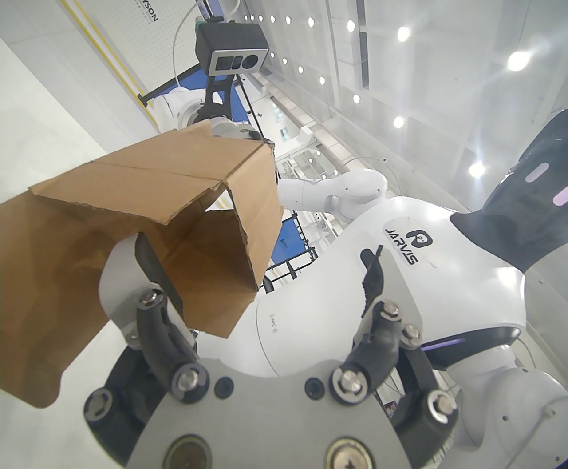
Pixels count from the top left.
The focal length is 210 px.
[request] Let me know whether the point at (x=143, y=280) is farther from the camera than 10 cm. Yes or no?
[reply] No.
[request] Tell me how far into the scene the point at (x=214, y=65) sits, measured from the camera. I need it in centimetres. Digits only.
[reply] 19.7
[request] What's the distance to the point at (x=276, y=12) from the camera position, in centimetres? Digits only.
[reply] 532.5
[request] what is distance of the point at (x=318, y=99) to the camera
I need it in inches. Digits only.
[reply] 237.7
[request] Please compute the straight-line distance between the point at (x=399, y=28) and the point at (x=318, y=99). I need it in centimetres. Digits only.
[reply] 292.0
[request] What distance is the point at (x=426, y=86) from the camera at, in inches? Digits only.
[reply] 135.8
